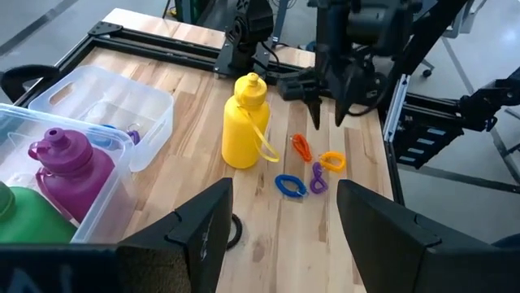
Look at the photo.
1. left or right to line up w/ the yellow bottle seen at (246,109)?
left
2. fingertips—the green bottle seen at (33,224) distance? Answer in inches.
11.8 inches
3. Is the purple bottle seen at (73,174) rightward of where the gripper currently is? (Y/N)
N
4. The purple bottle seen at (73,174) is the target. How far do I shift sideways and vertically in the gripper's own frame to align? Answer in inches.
left: 8.5 inches, then down: 2.7 inches
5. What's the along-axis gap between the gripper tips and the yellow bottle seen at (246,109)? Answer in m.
0.292 metres
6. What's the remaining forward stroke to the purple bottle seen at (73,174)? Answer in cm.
16.0 centimetres
